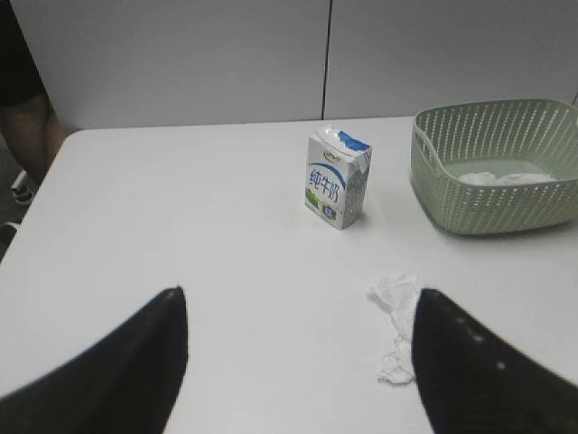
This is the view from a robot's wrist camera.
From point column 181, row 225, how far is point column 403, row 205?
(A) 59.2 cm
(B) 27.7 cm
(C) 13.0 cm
B
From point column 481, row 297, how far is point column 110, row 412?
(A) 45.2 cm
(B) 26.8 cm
A
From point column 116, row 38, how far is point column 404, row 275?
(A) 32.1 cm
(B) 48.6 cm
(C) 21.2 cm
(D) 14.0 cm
B
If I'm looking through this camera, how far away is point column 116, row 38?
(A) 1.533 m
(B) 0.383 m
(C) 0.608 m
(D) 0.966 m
C
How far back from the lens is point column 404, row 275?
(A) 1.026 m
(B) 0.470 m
B
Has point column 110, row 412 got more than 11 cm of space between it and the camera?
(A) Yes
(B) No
B
